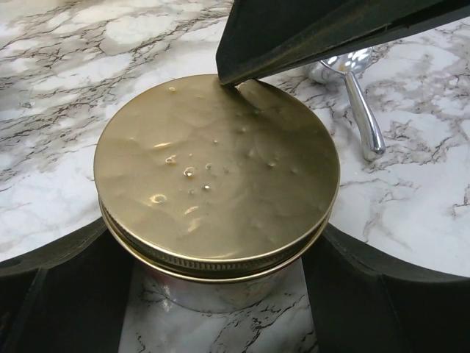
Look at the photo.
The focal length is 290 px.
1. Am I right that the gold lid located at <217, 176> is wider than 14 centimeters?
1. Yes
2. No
2. No
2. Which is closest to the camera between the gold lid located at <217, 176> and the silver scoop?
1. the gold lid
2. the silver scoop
1. the gold lid
